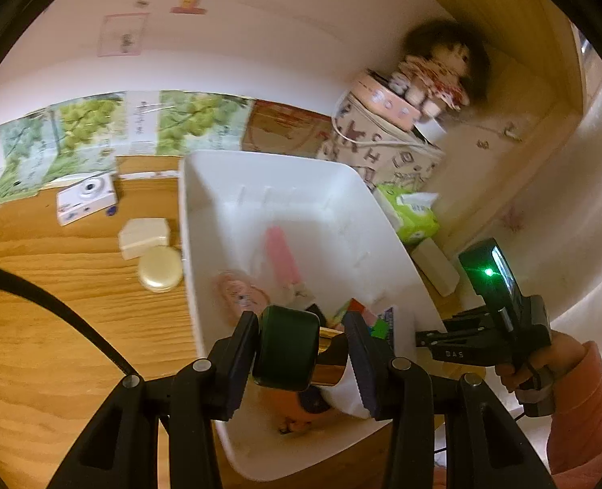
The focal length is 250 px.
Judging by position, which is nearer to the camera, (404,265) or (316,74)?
(404,265)

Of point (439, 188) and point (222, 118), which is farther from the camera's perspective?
point (439, 188)

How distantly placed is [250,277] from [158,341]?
0.13 metres

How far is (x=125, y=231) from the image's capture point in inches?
8.87

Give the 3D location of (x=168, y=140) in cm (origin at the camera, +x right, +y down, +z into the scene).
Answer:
(-22.8, -18.3, 35.9)

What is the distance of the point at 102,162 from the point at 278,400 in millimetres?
413

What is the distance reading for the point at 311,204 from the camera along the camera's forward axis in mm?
384

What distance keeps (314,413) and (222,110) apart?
1.410 ft

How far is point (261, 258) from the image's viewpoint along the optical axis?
298 millimetres

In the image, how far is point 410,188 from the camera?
17.73 inches

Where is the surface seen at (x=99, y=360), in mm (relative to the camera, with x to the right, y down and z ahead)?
(-192, 108, 157)

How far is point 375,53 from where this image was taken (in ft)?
1.07

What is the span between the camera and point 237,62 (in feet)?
0.95

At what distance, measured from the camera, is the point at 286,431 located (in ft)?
0.57

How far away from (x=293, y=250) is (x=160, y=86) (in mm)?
325

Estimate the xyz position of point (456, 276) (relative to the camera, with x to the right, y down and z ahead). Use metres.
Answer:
(0.305, 0.059, 0.412)

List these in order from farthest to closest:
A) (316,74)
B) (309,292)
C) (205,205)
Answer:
(316,74) > (205,205) > (309,292)

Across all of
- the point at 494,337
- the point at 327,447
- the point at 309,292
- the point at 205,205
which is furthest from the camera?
the point at 205,205

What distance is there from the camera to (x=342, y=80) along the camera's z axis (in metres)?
0.37

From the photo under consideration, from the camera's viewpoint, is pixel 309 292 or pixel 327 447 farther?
pixel 309 292

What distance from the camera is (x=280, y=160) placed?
30.0 cm

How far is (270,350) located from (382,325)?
182mm

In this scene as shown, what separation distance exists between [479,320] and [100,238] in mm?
430
